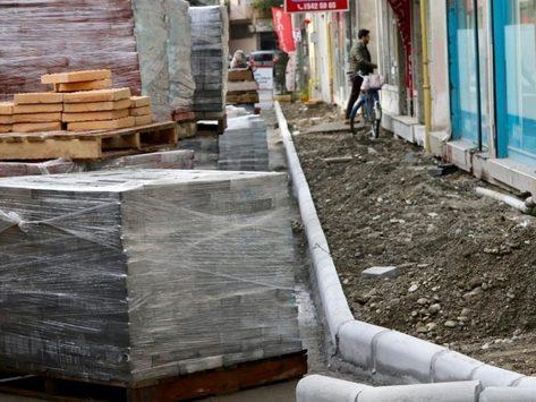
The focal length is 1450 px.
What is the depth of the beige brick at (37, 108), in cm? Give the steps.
Edges: (13, 109), (62, 107)
Physical size: about 33.8 cm
Apparent size = sqrt((62 - 13)^2 + (109 - 107)^2) = 49 px
Depth = focal length * physical size / apparent size = 1450 * 33.8 / 49 = 1000.2 cm
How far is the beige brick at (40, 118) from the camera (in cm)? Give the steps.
Edges: (12, 119), (62, 117)
Physical size: about 33.8 cm
Apparent size = sqrt((62 - 12)^2 + (119 - 117)^2) = 50 px
Depth = focal length * physical size / apparent size = 1450 * 33.8 / 50 = 980.2 cm
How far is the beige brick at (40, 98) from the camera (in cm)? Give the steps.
Edges: (13, 99), (62, 97)
Physical size: about 34.0 cm
Apparent size = sqrt((62 - 13)^2 + (99 - 97)^2) = 49 px
Depth = focal length * physical size / apparent size = 1450 * 34.0 / 49 = 1006.1 cm
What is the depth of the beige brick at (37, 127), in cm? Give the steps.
Edges: (12, 128), (62, 126)
Physical size: about 34.1 cm
Apparent size = sqrt((62 - 12)^2 + (128 - 126)^2) = 50 px
Depth = focal length * physical size / apparent size = 1450 * 34.1 / 50 = 988.9 cm
